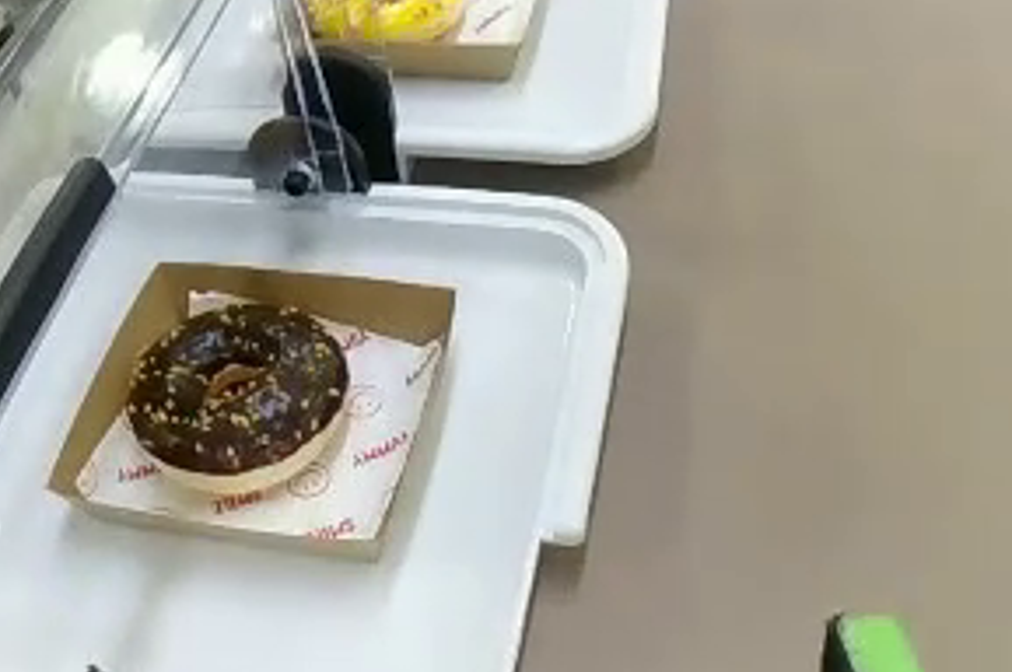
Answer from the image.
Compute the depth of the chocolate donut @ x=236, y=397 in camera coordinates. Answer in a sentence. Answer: It's about 20.4in away.
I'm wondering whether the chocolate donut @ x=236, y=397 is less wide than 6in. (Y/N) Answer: Y
